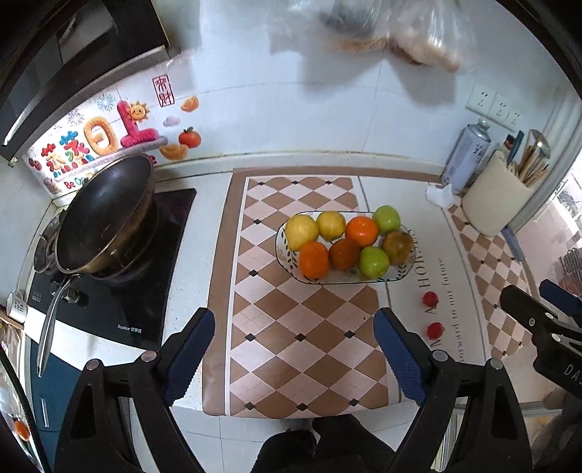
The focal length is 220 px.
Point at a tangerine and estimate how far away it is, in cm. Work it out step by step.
Location: (314, 258)
Opposite edges: (313, 241), (313, 279)
Apparent span = 279 - 241 = 38 px
True span ~ 6.3 cm
Depth = focal length * true span / apparent span = 220 * 6.3 / 38 = 36.5 cm
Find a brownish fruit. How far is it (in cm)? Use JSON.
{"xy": [397, 243], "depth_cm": 36.8}
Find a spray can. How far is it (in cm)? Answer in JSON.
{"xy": [467, 161], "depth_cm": 42.9}
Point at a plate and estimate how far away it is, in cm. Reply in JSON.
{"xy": [286, 257], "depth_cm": 40.9}
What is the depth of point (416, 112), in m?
0.41
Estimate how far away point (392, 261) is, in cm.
38.0
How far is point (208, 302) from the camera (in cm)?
38.0
